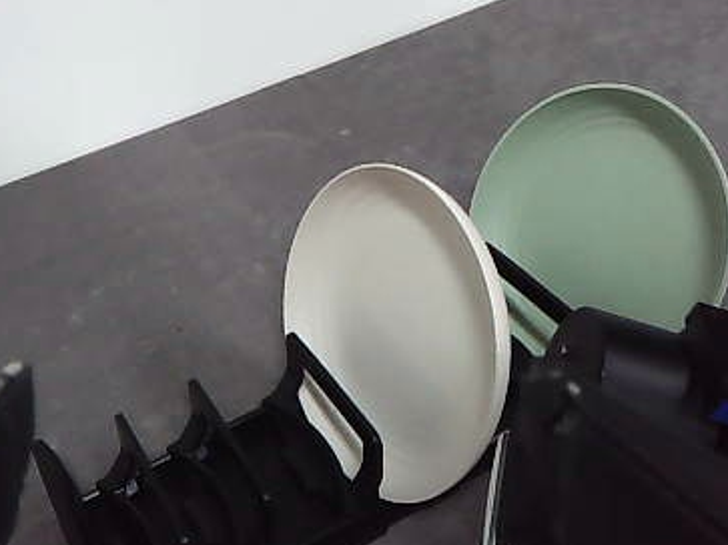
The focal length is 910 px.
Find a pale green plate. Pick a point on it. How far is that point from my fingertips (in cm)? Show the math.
Where the fingertips would meet: at (279, 391), depth ≈ 13.3 cm
Pale green plate: at (606, 195), depth ≈ 60.6 cm
Forward = object depth − fingertip depth = 60.6 − 13.3 = 47.3 cm
Right of the fingertips ≈ 21.7 cm
Down from the fingertips ≈ -3.5 cm
Total distance = √(forward² + right² + down²) = √(47.3² + 21.7² + (-3.5)²) = 52.2 cm
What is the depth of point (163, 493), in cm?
51.4
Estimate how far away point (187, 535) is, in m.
0.523
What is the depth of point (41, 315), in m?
0.731
